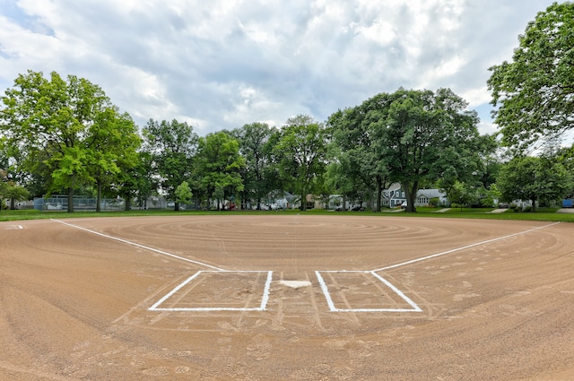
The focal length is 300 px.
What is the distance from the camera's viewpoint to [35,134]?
33.9m

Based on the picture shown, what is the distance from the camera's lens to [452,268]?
25.4 ft

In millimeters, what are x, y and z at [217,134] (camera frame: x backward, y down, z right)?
(-54781, -10309, -12887)

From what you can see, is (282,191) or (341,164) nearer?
(341,164)

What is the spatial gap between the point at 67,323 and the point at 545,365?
602cm

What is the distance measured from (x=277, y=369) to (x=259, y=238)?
10.3 meters

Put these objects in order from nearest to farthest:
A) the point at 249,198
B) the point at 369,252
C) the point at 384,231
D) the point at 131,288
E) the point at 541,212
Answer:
the point at 131,288
the point at 369,252
the point at 384,231
the point at 541,212
the point at 249,198

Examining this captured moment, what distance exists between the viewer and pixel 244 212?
47.0m

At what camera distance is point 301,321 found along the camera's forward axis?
4332 millimetres

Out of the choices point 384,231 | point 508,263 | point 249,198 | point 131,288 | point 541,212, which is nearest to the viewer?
point 131,288

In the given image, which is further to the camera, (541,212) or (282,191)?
(282,191)

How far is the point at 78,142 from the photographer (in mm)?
36625

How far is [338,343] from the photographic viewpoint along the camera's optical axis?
3643 millimetres

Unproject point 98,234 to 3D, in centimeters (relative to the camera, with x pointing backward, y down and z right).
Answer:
(-1476, 219, -943)

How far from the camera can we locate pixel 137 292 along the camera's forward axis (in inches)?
226

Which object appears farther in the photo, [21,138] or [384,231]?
[21,138]

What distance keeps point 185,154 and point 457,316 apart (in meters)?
59.8

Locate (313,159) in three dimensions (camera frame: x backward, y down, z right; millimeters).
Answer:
(-54031, -5740, 4838)

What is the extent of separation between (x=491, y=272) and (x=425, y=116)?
109 feet

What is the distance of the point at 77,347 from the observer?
353 cm

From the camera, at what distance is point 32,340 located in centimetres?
372

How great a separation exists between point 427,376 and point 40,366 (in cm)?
403

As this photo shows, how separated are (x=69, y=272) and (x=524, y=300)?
9.62 m
